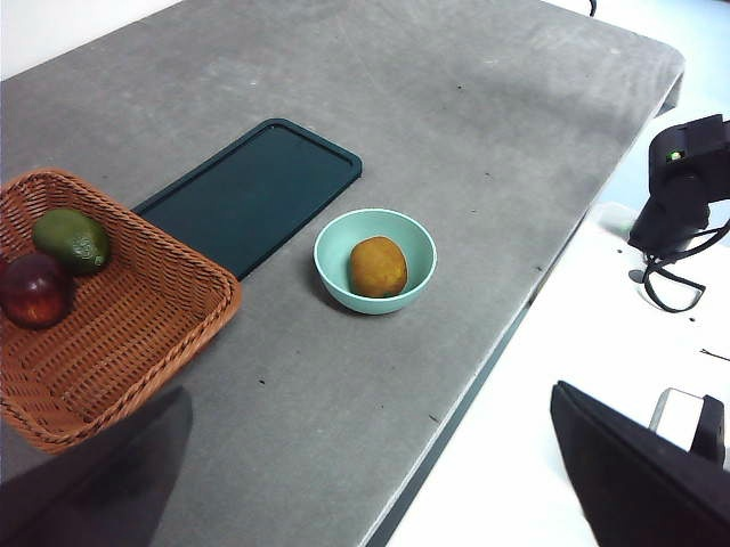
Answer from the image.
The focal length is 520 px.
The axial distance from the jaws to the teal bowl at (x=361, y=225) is 42.7 cm.
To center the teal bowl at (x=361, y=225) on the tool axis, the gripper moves 1.5 cm left and 7.2 cm down.
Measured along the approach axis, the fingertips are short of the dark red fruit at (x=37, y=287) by 31.4 cm.
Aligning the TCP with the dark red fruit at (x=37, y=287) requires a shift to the left.
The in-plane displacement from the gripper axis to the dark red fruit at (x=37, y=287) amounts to 29.3 cm left and 9.8 cm down.
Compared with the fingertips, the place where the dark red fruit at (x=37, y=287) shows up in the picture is higher.
